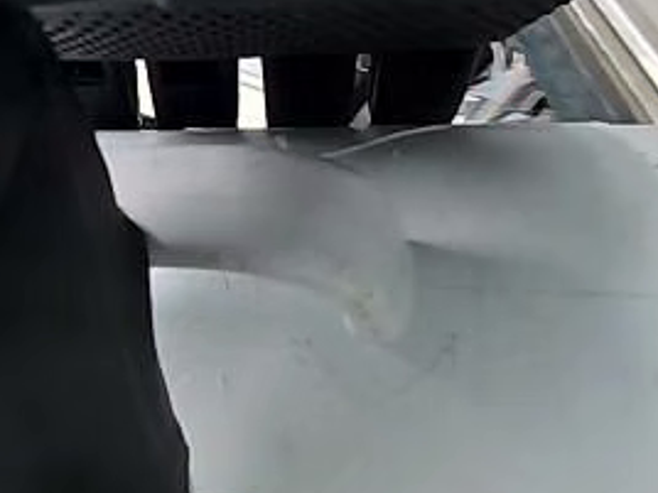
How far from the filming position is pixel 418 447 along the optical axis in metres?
0.094

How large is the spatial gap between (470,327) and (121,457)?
0.048 m

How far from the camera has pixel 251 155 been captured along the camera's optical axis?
9.8 cm

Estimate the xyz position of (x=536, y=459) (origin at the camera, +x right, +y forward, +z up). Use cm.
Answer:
(2.5, 9.5, -2.6)

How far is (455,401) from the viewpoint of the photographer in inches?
3.69

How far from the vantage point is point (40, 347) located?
0.174 feet

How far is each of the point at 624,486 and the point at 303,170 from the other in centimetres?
5.6

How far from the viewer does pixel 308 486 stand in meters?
0.095

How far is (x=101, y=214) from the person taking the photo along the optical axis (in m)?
0.061

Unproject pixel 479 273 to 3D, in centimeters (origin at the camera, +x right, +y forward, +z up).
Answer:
(1.8, 9.4, -0.3)

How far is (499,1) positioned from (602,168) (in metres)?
0.033

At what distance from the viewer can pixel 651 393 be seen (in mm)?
93

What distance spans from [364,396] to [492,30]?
0.045 m

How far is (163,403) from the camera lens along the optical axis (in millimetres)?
70

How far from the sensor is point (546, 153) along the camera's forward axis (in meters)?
0.099

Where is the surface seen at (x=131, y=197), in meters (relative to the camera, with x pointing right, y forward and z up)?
(-0.025, 0.090, 0.006)
